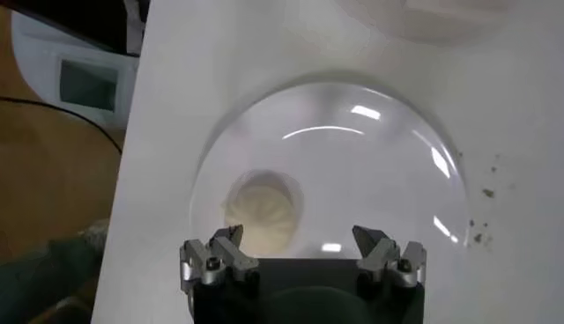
(1) What depth would a depth sensor at the camera report for the baozi near (262, 209)?
Solution: The camera is 30.0cm from the baozi near (262, 209).
(2) Give me the range from the camera to pixel (490, 270).
Solution: It's 35.3cm away.
(3) Need depth of the plate near (379, 177) from the camera.
Solution: I'd estimate 34.5cm.
